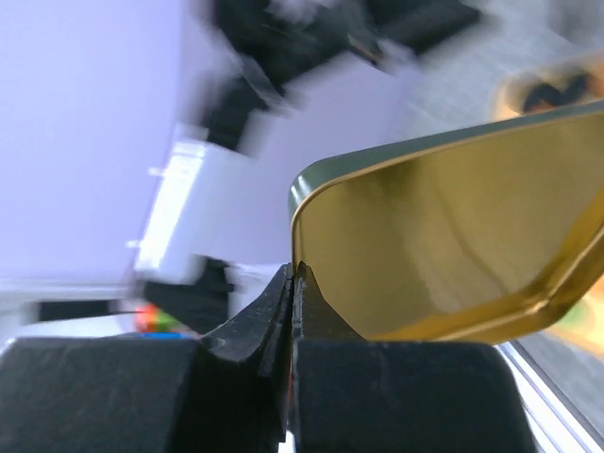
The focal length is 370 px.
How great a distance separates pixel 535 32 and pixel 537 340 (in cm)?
40.4

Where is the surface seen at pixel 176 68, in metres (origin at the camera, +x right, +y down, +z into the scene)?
(-0.228, -0.268, 0.634)

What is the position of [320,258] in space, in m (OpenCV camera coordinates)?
(0.005, 0.014, 0.159)

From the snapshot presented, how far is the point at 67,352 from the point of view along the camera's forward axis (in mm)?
33

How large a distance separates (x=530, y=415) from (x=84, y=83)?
2.688 ft

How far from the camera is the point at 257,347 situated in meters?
0.066

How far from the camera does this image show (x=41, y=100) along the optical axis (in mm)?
618

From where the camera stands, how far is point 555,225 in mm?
206

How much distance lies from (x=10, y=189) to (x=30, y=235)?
10.8cm

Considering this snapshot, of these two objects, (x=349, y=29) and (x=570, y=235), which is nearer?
(x=570, y=235)

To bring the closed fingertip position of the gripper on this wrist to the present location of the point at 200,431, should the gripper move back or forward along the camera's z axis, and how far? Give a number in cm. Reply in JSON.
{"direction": "back", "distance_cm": 11.3}

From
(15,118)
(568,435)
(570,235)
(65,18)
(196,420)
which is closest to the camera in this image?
(196,420)

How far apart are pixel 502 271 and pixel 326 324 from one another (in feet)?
0.580

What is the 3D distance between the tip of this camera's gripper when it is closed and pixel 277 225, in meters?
0.682

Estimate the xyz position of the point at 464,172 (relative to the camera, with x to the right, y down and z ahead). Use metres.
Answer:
(0.068, -0.023, 0.163)

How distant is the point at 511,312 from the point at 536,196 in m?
0.098

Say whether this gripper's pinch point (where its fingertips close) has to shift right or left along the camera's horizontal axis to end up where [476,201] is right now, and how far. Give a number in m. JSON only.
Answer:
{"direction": "right", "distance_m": 0.085}

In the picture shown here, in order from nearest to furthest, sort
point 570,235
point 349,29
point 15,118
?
point 570,235 → point 349,29 → point 15,118

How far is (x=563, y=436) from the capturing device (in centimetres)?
41.3

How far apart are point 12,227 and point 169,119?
1.309 feet

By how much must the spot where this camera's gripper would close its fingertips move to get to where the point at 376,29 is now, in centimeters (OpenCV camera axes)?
(5.8, -17.2, 14.1)

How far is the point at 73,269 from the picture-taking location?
0.823 meters

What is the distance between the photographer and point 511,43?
1.738ft

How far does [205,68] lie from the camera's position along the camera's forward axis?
64.3cm

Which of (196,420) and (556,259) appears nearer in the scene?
(196,420)

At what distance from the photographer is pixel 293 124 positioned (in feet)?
2.313
